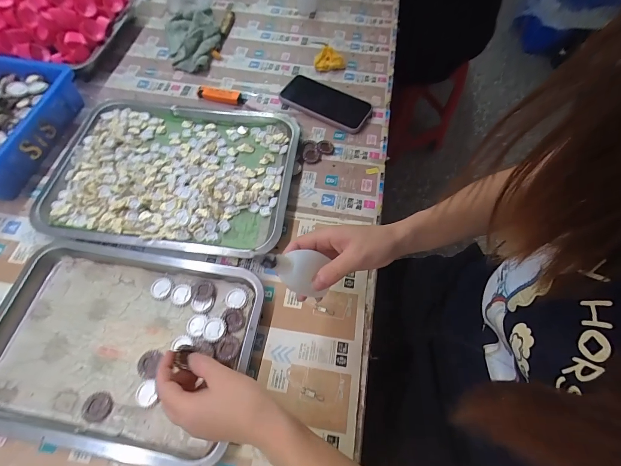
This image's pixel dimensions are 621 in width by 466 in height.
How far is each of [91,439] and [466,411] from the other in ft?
1.63

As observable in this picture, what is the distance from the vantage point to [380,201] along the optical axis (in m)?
0.45

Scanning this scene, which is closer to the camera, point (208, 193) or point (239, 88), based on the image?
point (208, 193)

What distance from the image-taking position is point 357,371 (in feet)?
1.14

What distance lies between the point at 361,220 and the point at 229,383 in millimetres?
272

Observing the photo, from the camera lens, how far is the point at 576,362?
19.3cm

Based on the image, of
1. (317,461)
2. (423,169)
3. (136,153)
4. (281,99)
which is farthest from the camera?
(423,169)

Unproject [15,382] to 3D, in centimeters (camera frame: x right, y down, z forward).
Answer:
(-33.6, 17.0, 33.8)

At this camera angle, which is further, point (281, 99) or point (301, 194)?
point (281, 99)

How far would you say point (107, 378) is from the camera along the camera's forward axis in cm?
34.0

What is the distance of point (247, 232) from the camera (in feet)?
1.39

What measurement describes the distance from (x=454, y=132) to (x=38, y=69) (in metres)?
1.53

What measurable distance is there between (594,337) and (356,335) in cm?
22.2

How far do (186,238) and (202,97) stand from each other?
0.29 meters

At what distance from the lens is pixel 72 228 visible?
40.5cm

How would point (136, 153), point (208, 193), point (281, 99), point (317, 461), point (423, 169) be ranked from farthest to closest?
1. point (423, 169)
2. point (281, 99)
3. point (136, 153)
4. point (208, 193)
5. point (317, 461)

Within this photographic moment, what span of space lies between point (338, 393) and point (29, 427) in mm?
325

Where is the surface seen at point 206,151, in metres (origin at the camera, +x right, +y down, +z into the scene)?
(-0.170, -0.133, 0.485)

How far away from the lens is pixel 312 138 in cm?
51.8

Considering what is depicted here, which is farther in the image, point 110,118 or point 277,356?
point 110,118

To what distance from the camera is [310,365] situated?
0.35 metres

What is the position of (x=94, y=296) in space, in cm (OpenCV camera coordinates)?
(-27.8, 8.1, 38.2)

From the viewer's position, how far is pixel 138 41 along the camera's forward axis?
0.64m
